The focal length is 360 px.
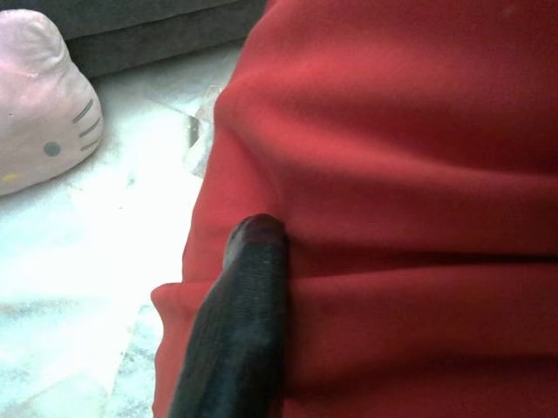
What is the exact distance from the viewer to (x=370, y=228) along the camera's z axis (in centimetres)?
6.8

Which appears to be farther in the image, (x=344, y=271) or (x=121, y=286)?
(x=121, y=286)

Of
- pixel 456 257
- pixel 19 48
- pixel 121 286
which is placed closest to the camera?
pixel 456 257

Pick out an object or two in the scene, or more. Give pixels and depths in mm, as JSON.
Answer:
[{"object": "red cloth", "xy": [392, 174], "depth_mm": 65}, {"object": "pillow", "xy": [44, 97], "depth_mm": 681}]

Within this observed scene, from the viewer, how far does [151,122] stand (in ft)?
3.053

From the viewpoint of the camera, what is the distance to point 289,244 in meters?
0.077

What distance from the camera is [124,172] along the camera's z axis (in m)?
0.866

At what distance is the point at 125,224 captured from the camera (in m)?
0.816

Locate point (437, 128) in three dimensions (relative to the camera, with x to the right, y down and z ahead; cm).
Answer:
(2.8, -1.4, 6.4)

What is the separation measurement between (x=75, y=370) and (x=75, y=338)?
6.0cm

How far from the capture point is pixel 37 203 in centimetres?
80.8

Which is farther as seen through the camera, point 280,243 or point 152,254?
point 152,254

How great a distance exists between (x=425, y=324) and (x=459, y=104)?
39 millimetres

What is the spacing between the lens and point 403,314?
63mm

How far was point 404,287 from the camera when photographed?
0.207 feet

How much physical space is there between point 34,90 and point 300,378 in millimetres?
796

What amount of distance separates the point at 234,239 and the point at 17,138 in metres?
0.789

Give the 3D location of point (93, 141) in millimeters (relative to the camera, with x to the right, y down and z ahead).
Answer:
(-435, -154, 828)
